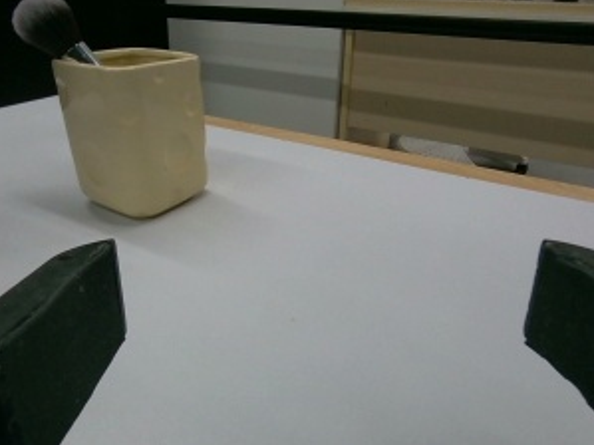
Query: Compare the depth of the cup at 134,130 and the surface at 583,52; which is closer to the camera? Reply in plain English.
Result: Between the cup at 134,130 and the surface at 583,52, the one closer to the camera is the cup at 134,130.
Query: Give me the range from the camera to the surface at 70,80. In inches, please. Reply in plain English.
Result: The picture puts the surface at 70,80 at a depth of 11.1 inches.
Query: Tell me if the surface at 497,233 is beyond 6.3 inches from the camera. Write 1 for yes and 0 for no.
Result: 1
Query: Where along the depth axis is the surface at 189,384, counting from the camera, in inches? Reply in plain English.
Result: The surface at 189,384 has a depth from the camera of 7.5 inches.
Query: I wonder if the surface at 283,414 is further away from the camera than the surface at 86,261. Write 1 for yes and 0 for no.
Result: 1
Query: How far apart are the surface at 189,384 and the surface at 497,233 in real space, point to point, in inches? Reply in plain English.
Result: Measured point to point, the surface at 189,384 and the surface at 497,233 are 9.5 inches apart.
